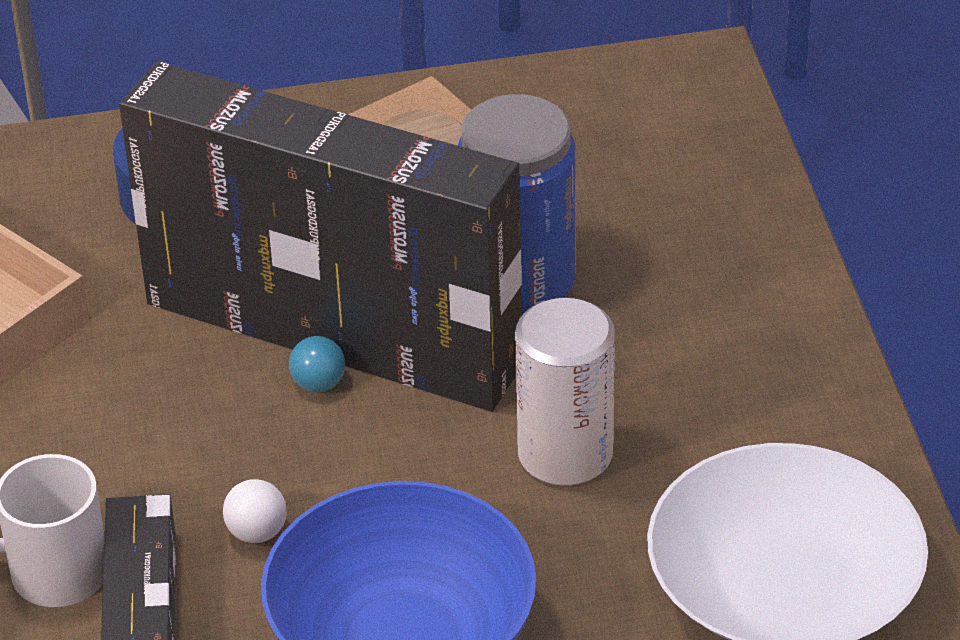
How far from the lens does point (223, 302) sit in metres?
2.06

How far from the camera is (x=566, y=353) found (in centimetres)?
187.1

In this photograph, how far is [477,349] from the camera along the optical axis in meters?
1.97

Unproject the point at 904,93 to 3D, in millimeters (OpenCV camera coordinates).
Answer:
(537, -286, 3587)

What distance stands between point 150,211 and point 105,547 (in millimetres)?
277

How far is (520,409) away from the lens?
192.5cm

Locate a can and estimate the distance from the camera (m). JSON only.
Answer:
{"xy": [565, 391], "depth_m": 1.884}

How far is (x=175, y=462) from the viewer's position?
1.98 meters

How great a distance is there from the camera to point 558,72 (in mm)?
2285

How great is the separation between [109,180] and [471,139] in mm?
348

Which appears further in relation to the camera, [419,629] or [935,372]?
[935,372]

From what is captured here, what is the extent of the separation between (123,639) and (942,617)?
1.746 ft

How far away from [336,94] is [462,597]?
1.807 ft

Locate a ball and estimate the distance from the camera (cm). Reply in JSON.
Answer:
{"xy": [254, 511], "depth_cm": 189.0}

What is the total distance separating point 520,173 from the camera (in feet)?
6.51

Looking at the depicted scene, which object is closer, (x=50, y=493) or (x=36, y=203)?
(x=50, y=493)

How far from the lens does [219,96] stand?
196.7 centimetres

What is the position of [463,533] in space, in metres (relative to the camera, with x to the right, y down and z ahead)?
(-0.011, 0.141, 1.878)

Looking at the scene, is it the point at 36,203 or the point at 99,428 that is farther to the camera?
the point at 36,203
